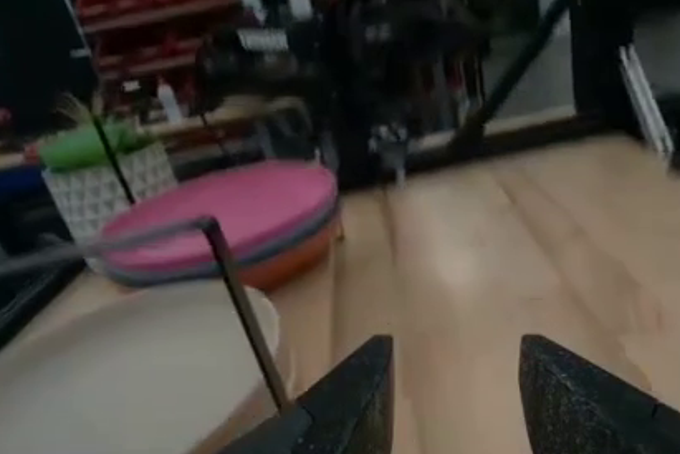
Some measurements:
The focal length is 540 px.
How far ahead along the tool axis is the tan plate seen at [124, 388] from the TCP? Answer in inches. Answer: 6.8 inches
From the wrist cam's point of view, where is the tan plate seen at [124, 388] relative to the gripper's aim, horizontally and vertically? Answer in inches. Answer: Left 7.2 inches and down 4.6 inches
